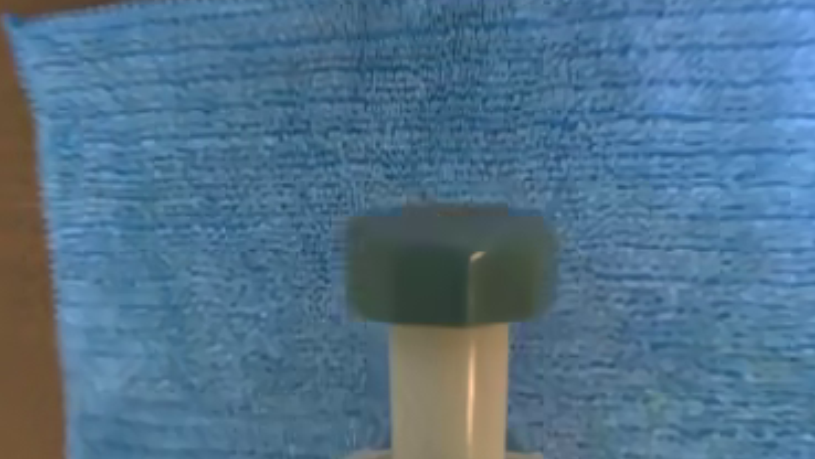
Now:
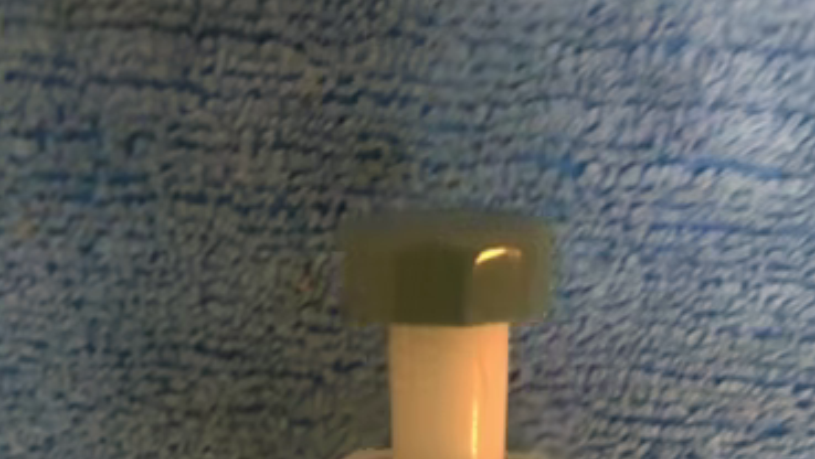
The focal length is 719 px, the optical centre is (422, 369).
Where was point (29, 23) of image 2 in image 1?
[276, 74]
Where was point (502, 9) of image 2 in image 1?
[523, 41]
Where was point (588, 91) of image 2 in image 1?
[576, 81]
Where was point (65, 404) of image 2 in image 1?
[290, 286]
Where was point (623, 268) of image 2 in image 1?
[605, 182]
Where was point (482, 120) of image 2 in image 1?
[517, 103]
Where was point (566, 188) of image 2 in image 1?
[566, 137]
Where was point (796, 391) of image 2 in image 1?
[722, 253]
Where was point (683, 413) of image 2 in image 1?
[650, 272]
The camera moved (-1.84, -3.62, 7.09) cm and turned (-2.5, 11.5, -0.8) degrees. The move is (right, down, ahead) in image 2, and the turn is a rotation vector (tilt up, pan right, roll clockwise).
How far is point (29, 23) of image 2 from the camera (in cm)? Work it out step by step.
Same point in image 1: (276, 74)
Lens distortion: small
Corrected for the turn = (276, 74) rotated by (2.5, -11.5, 0.8) degrees = (117, 13)
Parallax in x = 117 - 29 = 88 px
Pixels from centre = 117 - 422 = -305 px
Depth = (focal length × move right - pixels from centre × move ahead) / parallax = (719 × (-1.84) - (-305) × 7.09) / 88 = (-1322.96 - (-2162.45)) / 88 = 839.49 / 88 = 9.5 cm
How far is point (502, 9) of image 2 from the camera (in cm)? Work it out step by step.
Same point in image 1: (523, 41)
Lens distortion: small
Corrected for the turn = (523, 41) rotated by (2.5, -11.5, 0.8) degrees = (383, 6)
Parallax in x = 383 - 502 = -119 px
Pixels from centre = 383 - 422 = -39 px
Depth = (focal length × move right - pixels from centre × move ahead) / parallax = (719 × (-1.84) - (-39) × 7.09) / (-119) = (-1322.96 - (-276.51)) / (-119) = -1046.45 / (-119) = 8.8 cm
